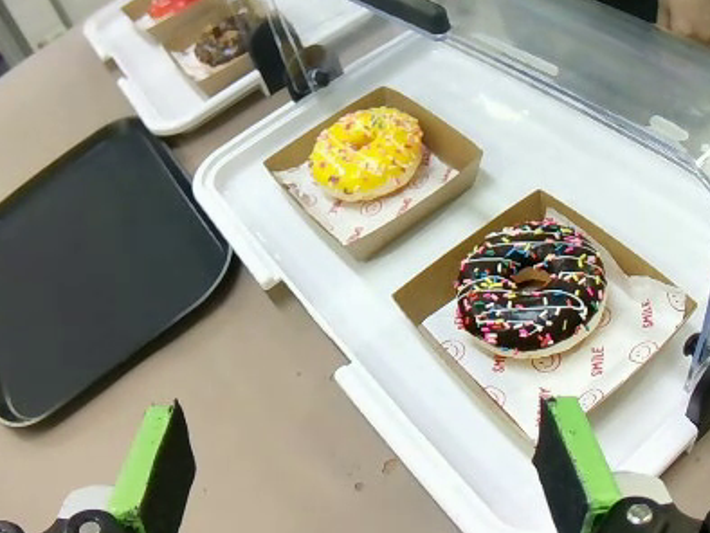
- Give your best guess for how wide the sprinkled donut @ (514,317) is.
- 8.9 centimeters
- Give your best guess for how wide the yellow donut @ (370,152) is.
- 9.2 centimeters
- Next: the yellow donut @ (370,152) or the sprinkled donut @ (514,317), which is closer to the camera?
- the sprinkled donut
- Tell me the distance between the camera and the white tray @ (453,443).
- 36.4 centimeters
